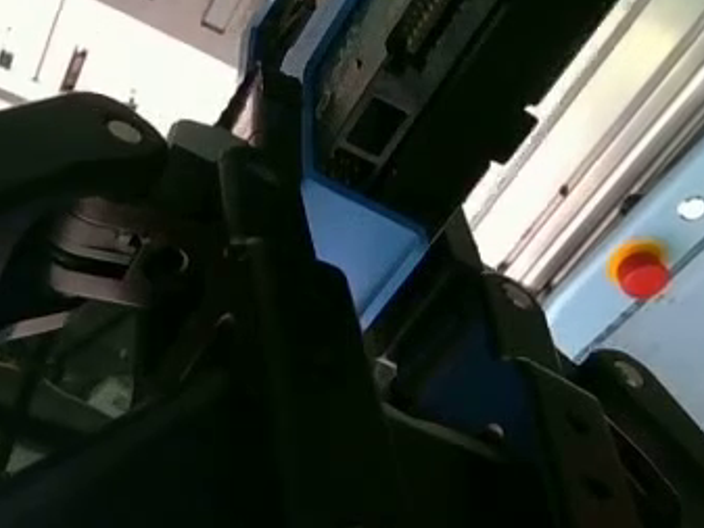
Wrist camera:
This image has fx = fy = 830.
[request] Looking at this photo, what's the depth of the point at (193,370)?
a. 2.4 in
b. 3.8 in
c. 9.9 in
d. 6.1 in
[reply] b. 3.8 in
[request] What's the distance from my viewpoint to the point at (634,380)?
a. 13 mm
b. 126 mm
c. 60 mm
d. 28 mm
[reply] b. 126 mm
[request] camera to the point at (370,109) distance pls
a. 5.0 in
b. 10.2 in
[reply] a. 5.0 in
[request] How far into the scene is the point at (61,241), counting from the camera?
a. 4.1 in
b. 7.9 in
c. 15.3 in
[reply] a. 4.1 in
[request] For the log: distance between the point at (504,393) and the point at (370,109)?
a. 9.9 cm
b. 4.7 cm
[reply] b. 4.7 cm
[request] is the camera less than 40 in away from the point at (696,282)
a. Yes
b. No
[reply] a. Yes
